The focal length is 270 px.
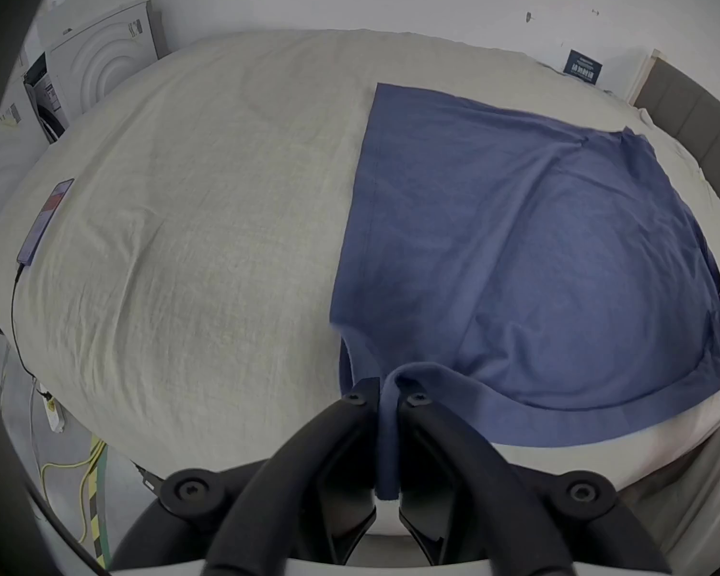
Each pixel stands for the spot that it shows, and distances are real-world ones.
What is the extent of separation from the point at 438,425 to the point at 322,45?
763 millimetres

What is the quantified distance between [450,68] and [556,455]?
64.8 centimetres

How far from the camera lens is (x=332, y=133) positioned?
0.28 meters

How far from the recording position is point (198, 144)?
10.86 inches

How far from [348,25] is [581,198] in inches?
41.10

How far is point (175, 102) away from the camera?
34.3 centimetres

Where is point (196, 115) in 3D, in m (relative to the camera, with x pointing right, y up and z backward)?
(-0.259, 0.253, -0.312)

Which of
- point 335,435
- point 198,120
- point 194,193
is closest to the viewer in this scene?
point 335,435

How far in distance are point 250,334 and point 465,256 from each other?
0.561 feet

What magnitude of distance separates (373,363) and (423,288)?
2.75 inches

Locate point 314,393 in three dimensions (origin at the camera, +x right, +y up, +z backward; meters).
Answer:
(-0.029, -0.066, -0.160)

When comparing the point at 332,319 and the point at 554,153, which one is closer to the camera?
the point at 332,319

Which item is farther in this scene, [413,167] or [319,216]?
[413,167]

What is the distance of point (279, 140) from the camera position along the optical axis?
27.2 centimetres

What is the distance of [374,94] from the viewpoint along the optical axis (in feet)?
1.07

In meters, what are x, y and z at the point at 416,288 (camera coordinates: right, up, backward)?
(0.040, -0.001, -0.191)

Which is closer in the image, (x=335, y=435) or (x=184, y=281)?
(x=335, y=435)

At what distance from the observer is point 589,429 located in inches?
5.21

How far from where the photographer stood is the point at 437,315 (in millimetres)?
182

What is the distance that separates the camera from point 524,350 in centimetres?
16.7

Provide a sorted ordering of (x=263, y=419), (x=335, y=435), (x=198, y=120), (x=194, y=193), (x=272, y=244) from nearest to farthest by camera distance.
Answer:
(x=335, y=435) < (x=263, y=419) < (x=272, y=244) < (x=194, y=193) < (x=198, y=120)

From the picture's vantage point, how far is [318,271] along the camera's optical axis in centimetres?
19.8

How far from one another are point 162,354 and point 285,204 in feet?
0.52
